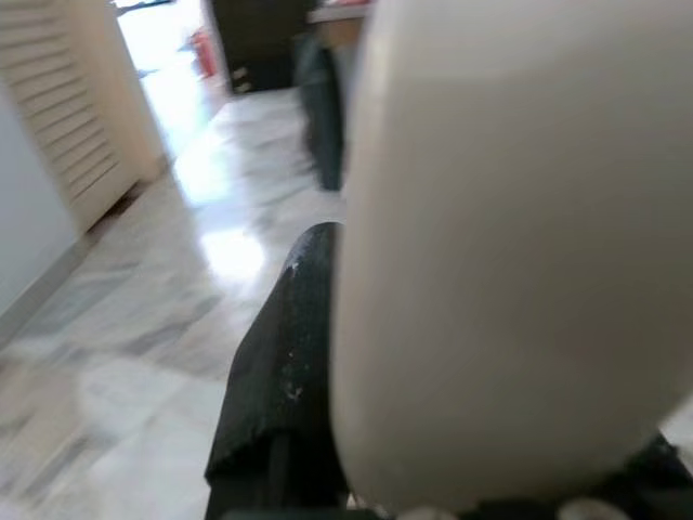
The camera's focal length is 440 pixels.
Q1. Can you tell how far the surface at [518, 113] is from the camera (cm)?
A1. around 5.0 centimeters

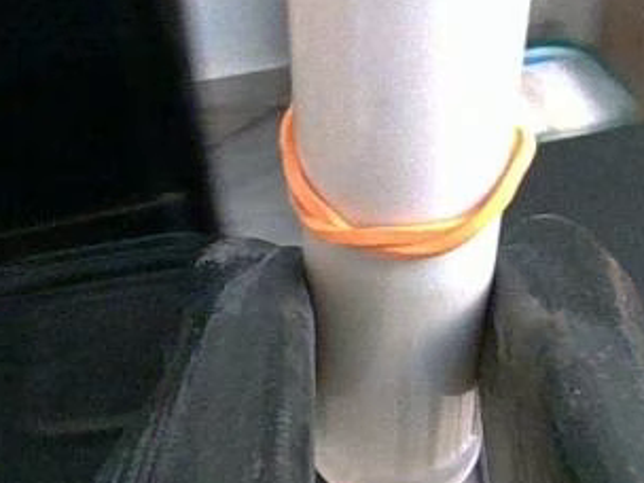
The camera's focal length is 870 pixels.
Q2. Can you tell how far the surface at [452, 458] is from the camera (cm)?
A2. around 10.6 centimeters

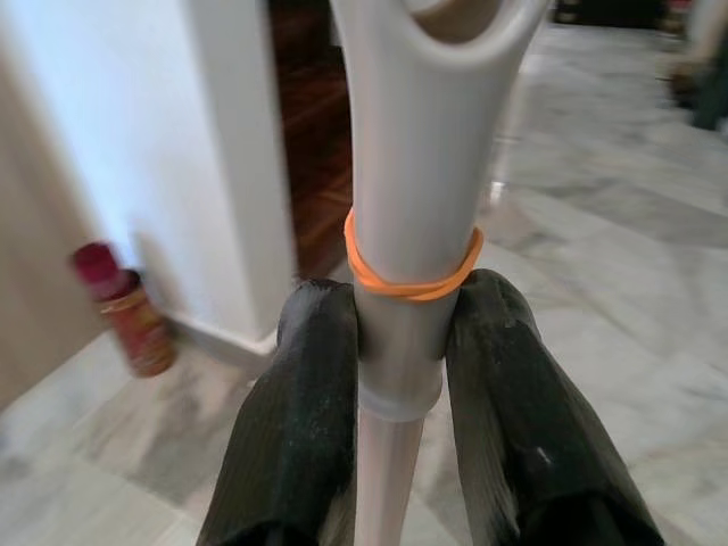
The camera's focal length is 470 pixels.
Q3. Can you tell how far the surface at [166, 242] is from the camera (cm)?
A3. around 88.4 centimeters

